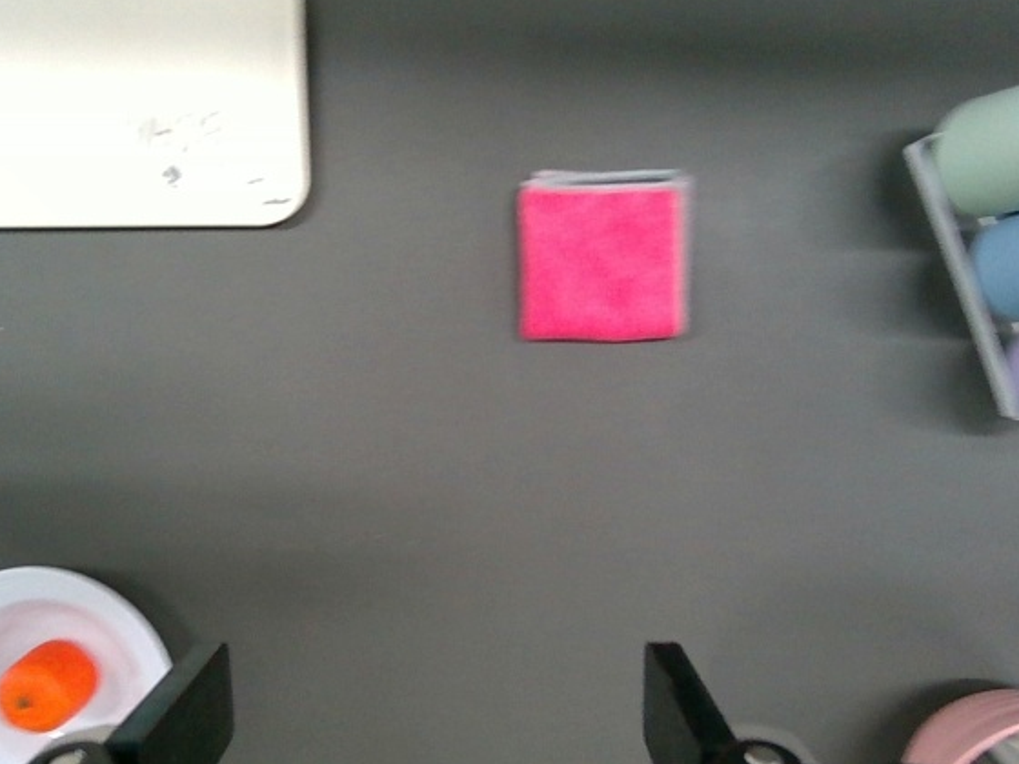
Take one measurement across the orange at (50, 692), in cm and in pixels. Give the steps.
Real size ≈ 6.4 cm
Edges: (21, 656), (70, 718)
Size in the image = √((70 − 21)² + (718 − 656)²) = 79 px
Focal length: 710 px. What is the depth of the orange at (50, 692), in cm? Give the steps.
Distance from the camera = focal length × real size / size in the image = 710 × 6.4 / 79 = 57.5 cm
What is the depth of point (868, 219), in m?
0.520
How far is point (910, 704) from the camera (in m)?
0.581
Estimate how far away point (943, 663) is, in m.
0.574
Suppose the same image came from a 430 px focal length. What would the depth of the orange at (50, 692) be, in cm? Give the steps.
Distance from the camera = focal length × real size / size in the image = 430 × 6.4 / 79 = 34.8 cm
